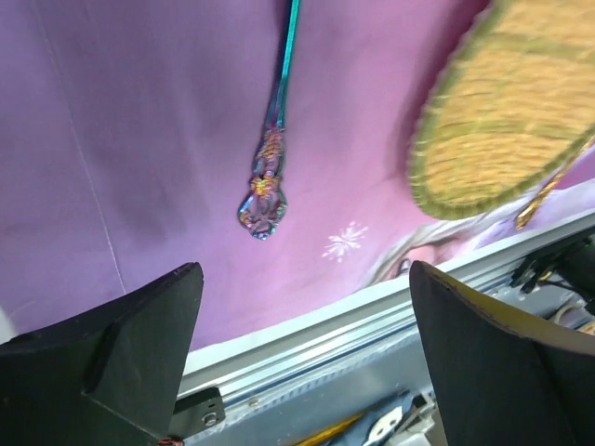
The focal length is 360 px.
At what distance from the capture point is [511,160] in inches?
9.59

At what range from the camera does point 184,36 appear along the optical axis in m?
0.110

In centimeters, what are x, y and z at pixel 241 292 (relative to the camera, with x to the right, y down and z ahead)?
(-3.7, 4.2, 22.3)

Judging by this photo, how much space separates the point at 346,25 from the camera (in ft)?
0.424

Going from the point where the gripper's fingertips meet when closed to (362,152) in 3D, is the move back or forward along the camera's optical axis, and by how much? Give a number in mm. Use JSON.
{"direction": "forward", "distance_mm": 32}

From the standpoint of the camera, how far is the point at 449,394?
108 mm

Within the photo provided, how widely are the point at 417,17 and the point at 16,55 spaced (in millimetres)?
133

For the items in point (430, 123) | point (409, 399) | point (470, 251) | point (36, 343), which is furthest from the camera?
point (409, 399)

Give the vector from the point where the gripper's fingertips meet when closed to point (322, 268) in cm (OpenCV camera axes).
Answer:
(1.3, 1.2, 9.8)

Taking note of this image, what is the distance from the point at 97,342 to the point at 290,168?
0.111 meters

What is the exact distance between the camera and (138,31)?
0.104 metres

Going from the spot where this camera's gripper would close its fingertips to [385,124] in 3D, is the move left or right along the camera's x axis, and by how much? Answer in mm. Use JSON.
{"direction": "right", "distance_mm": 39}

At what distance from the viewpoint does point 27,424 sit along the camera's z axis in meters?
0.061

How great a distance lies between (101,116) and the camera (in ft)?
0.380

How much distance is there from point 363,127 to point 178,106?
8.4 cm

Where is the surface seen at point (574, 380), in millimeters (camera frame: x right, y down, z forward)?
(43, 25, 57)

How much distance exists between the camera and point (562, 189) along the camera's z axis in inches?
13.62

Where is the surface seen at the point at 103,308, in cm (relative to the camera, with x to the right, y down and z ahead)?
(-5.2, 2.3, 9.5)

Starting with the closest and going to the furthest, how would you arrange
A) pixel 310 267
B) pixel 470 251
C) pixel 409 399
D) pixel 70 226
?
pixel 70 226 < pixel 310 267 < pixel 470 251 < pixel 409 399

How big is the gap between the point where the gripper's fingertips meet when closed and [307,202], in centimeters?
5.1

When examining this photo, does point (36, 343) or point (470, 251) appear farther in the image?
point (470, 251)

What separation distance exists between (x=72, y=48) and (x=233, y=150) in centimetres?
6.2

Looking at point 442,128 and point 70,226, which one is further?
point 442,128

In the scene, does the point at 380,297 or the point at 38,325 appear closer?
the point at 38,325

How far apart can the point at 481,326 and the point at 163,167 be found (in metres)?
0.119

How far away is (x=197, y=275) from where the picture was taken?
0.143 m

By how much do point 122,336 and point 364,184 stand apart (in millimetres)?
149
